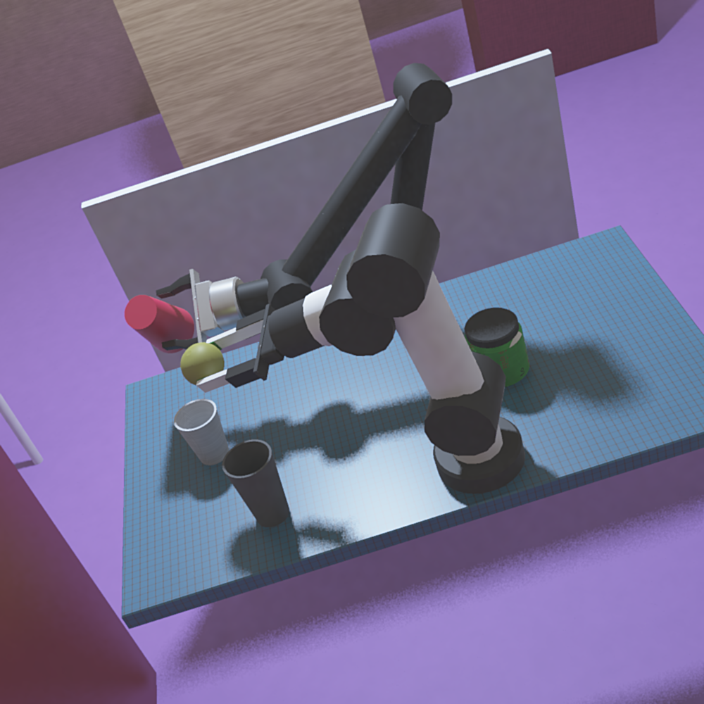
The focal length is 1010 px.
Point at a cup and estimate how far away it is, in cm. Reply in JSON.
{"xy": [203, 430], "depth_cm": 148.6}
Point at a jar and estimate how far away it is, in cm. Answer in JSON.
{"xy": [499, 341], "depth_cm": 144.2}
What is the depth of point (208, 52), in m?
3.06
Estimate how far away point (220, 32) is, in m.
3.03
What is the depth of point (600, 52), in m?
3.85
